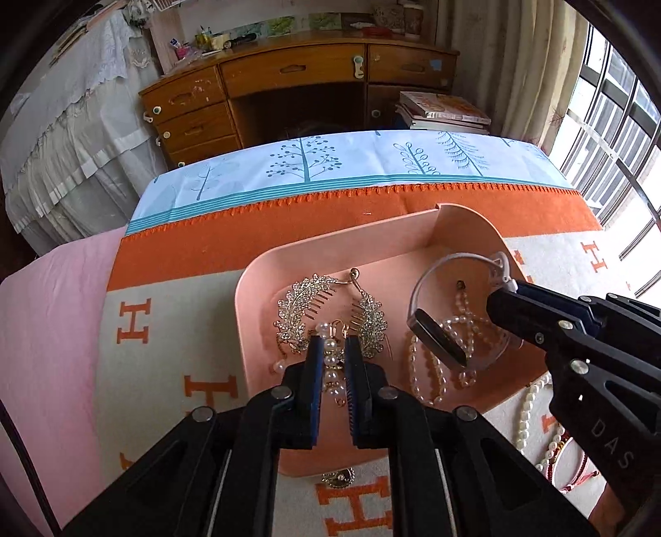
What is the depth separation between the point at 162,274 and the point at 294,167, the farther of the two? approx. 5.8 centimetres
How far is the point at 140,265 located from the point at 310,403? approx. 24.0 centimetres
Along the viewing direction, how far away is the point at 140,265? approx. 21.1 centimetres
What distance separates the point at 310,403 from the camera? approx. 7.6 centimetres
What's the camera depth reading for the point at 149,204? approx. 26.1 centimetres
